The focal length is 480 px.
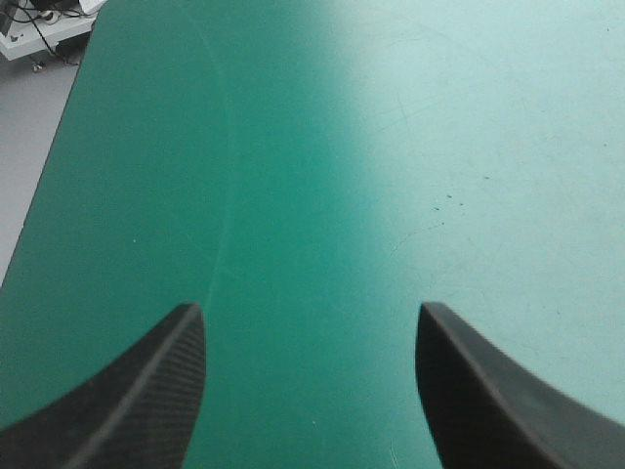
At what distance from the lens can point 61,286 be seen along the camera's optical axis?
409 mm

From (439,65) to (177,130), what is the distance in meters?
0.263

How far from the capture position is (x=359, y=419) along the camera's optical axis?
0.947ft

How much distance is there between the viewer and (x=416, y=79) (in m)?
0.445

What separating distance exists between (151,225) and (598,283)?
0.340 metres

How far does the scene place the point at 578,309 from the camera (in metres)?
0.292

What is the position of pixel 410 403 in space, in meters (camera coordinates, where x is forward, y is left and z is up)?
(0.287, -0.060, -0.113)

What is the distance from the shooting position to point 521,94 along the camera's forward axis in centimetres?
40.1

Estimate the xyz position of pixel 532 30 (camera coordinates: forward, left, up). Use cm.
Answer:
(44.2, -20.2, 16.4)

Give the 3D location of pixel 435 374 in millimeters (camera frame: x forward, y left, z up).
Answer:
(105, -27, -35)

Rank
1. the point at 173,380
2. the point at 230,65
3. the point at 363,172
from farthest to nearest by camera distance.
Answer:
the point at 230,65, the point at 363,172, the point at 173,380

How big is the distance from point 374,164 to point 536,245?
0.138 metres

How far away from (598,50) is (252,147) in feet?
1.005

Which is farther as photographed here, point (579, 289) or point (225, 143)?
point (225, 143)

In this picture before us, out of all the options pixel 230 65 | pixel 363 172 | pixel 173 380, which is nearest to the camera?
pixel 173 380

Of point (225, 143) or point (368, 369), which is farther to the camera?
point (225, 143)

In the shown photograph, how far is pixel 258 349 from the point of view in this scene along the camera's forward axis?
0.331 m

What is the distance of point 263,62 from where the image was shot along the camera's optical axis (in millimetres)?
522

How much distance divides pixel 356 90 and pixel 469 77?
10.0 centimetres

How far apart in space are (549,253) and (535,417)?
0.276 meters

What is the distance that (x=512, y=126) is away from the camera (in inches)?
15.16

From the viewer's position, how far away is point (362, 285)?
1.108 ft

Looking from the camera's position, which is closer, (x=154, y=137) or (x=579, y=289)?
(x=579, y=289)
